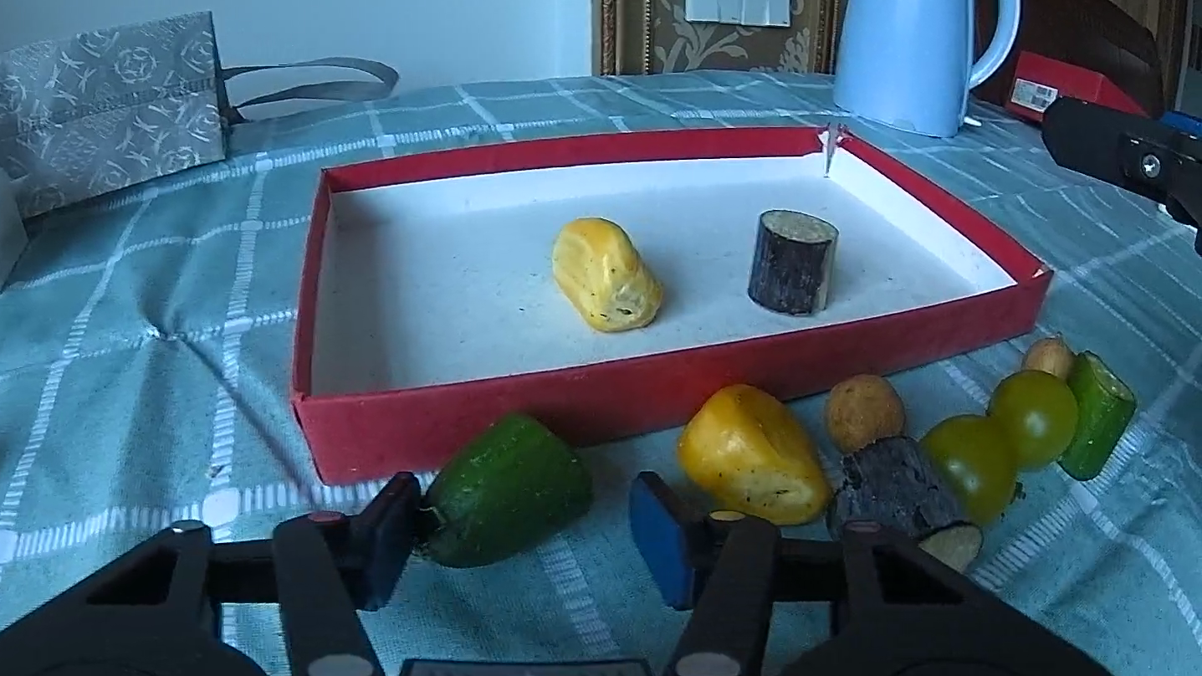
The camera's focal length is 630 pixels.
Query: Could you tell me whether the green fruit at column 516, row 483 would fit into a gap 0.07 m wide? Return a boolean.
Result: true
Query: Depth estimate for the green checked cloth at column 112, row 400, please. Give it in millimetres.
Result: 201 mm
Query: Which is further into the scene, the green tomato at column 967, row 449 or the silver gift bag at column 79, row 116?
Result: the silver gift bag
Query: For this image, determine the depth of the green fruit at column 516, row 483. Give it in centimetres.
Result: 14.2 cm
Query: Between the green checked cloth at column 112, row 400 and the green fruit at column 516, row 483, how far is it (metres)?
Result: 0.167 m
